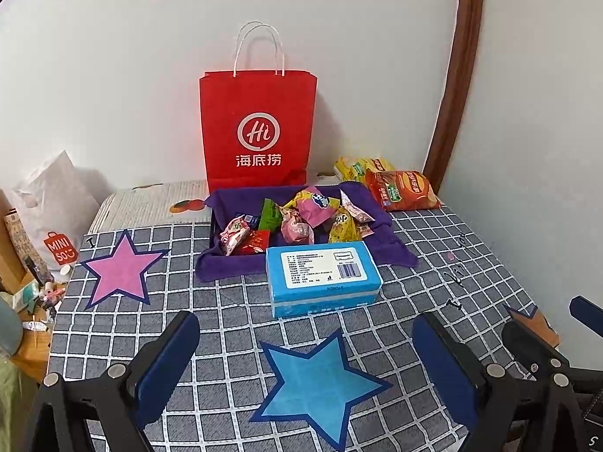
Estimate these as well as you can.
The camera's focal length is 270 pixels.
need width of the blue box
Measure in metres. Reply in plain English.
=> Side to side, the width of the blue box is about 0.099m.
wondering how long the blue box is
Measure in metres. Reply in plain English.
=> A ruler laid along the blue box would read about 0.156m.
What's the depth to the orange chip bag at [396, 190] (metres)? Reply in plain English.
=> Looking through the camera, the orange chip bag at [396, 190] is about 0.592m away.
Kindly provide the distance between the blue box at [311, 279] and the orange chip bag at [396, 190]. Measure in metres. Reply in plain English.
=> The estimated distance from the orange chip bag at [396, 190] to the blue box at [311, 279] is 0.353m.
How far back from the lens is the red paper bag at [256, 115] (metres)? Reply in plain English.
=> The distance between the camera and the red paper bag at [256, 115] comes out to 0.474m.
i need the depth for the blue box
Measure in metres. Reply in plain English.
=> The camera sees the blue box at a depth of 0.357m.
